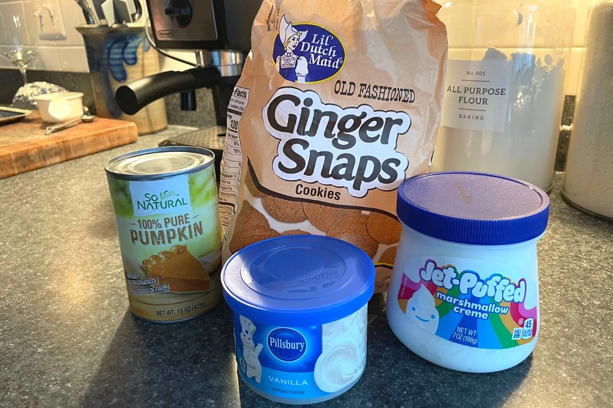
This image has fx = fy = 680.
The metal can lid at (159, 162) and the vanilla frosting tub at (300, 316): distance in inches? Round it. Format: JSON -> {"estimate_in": 6}
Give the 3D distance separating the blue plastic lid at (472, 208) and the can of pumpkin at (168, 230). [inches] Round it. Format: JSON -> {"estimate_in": 8}
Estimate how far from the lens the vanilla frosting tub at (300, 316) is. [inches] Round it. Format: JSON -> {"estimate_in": 15}
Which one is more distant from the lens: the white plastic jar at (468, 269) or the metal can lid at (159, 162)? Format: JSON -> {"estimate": "metal can lid"}
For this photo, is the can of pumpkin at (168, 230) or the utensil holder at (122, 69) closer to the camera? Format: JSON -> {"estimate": "can of pumpkin"}
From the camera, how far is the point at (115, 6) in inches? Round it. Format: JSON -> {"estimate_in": 39}
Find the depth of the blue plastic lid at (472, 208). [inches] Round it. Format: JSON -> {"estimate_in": 16}
